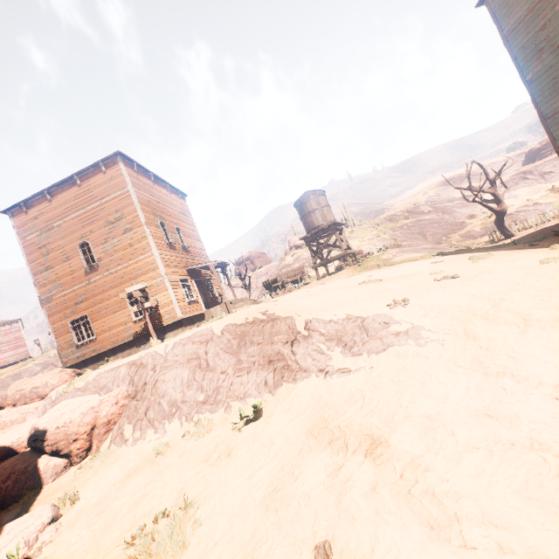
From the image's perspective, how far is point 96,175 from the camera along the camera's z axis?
16391mm

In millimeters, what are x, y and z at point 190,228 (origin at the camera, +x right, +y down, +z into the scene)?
(-7176, -4136, 22625)

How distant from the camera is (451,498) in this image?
2.62 meters

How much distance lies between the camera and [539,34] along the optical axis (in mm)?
11070

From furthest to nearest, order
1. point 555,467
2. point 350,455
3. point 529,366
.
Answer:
point 529,366
point 350,455
point 555,467

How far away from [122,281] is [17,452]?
29.0ft

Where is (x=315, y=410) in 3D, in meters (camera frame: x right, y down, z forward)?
(0.72, 2.60, 5.53)

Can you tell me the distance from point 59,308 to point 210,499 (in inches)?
690

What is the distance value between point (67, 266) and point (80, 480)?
13607 mm

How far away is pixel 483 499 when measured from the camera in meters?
2.51

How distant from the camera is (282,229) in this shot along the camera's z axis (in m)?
77.4

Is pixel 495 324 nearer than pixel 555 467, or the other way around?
pixel 555 467

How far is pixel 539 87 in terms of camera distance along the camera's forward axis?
38.5 ft

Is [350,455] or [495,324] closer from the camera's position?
[350,455]

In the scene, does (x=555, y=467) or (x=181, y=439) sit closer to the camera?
(x=555, y=467)

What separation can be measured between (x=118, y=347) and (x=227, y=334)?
10.6 metres

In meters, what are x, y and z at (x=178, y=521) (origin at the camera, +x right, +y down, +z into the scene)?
(-1.38, 3.31, 3.82)

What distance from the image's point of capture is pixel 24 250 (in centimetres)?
1703

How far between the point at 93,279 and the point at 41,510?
44.2 ft

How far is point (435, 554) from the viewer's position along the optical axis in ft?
7.32

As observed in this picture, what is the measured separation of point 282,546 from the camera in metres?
2.85

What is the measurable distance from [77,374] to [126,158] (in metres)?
12.3

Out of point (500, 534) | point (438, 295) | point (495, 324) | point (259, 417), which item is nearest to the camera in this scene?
point (500, 534)
